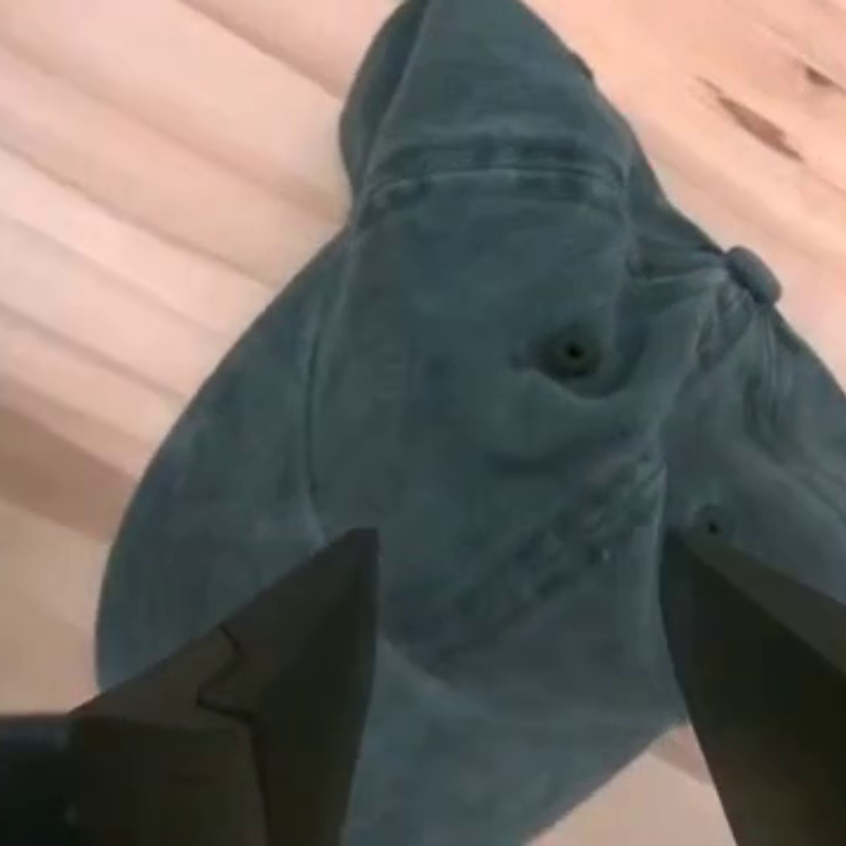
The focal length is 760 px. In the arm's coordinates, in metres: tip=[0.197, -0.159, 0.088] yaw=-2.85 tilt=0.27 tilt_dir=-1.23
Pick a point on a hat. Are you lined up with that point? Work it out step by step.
Hat: at (525, 388)
Going straight down, the gripper lands at: (506, 488)
Offset right in the picture ≈ 0.004 m
Offset up in the picture ≈ 0.022 m
Picture right, in the arm's axes = (cos(yaw), sin(yaw)) = (cos(-2.85), sin(-2.85)) = (-0.958, -0.287)
Picture up, in the arm's axes = (-sin(yaw), cos(yaw)) = (0.287, -0.958)
Move = offset right * picture right + offset up * picture up = 0.004 * (-0.958, -0.287) + 0.022 * (0.287, -0.958) = (0.002, -0.022) m
Target = tip + move = (0.197, -0.159) + (0.002, -0.022) = (0.199, -0.181) m
Length of the move = sqrt(0.002^2 + (-0.022)^2) = 0.022 m
Lined up (within 0.02 m)? 0.022 >= 0.02, so no
